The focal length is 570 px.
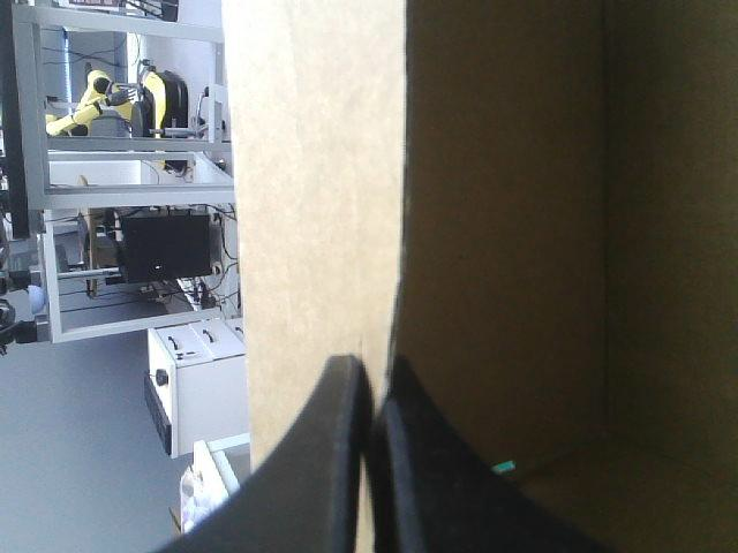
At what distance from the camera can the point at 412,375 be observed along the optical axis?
10.6cm

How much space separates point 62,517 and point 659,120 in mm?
1544

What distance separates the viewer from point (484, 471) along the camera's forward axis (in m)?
0.075

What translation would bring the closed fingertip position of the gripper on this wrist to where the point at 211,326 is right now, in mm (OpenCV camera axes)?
(-243, 93, 781)

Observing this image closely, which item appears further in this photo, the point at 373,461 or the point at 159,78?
the point at 159,78

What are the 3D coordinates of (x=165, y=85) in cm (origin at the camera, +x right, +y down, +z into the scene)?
(-43.9, -35.9, 126.8)

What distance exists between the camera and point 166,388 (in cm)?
78.8

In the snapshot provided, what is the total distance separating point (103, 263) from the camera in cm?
100.6

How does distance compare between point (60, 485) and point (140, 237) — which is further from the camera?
point (60, 485)

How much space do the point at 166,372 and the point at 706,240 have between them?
0.721 meters

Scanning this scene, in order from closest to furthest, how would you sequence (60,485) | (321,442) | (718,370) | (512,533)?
(512,533), (321,442), (718,370), (60,485)

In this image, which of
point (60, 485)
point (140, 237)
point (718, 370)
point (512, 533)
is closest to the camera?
point (512, 533)

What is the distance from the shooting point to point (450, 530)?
6.1 centimetres

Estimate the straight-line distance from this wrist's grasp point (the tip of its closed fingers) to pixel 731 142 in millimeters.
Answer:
172

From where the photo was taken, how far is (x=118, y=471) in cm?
147.2

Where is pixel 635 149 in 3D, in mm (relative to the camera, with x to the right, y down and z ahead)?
(113, -41, 239)

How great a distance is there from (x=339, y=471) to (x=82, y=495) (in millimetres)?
1599

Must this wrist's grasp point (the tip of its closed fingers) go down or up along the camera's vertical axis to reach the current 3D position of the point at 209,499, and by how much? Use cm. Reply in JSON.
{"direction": "down", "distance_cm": 26.3}

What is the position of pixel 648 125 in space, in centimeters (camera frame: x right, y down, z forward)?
(11.5, -5.0, 23.4)

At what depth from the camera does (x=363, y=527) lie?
4.16 inches

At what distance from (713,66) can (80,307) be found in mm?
1015

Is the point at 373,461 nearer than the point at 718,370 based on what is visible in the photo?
Yes

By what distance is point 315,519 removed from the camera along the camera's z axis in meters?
0.065

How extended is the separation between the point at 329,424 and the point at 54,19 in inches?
40.35

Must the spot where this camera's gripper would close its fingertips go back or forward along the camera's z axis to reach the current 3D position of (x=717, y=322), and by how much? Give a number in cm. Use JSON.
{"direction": "forward", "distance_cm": 9.9}

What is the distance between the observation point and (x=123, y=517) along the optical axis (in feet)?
4.446

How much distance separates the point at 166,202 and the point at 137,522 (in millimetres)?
850
